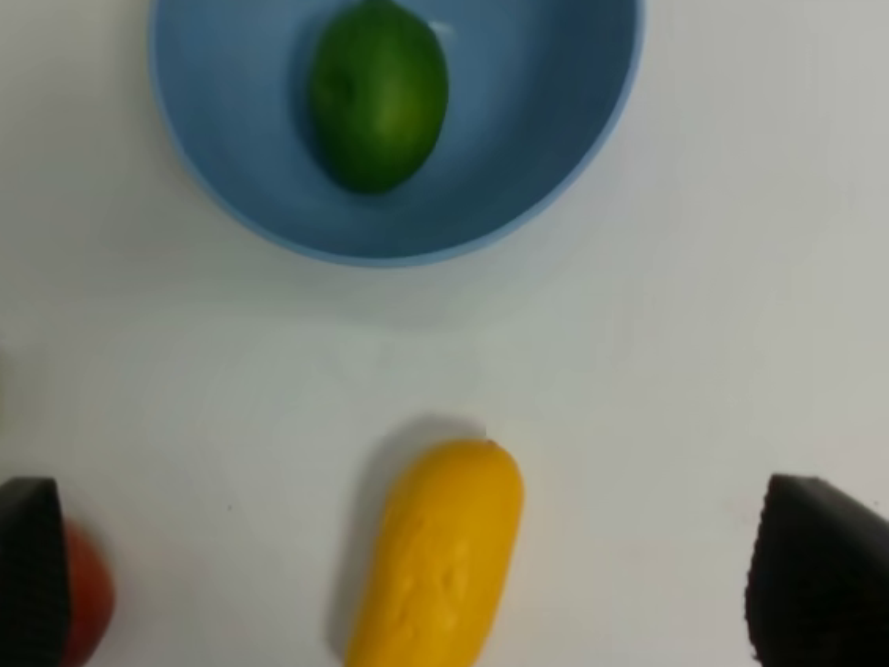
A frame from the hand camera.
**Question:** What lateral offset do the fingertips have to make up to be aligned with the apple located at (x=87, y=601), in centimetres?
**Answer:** Left: 12.6 centimetres.

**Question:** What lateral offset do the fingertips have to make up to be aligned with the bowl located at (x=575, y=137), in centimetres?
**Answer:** Right: 6.9 centimetres.

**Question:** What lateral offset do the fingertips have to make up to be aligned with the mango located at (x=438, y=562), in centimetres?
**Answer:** Right: 1.8 centimetres.

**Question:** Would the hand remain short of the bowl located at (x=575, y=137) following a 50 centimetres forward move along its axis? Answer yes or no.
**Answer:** No.

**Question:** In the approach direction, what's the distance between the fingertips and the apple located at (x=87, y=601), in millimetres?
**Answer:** Approximately 223 millimetres.

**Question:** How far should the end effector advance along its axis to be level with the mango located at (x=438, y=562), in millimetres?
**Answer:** Approximately 207 millimetres.

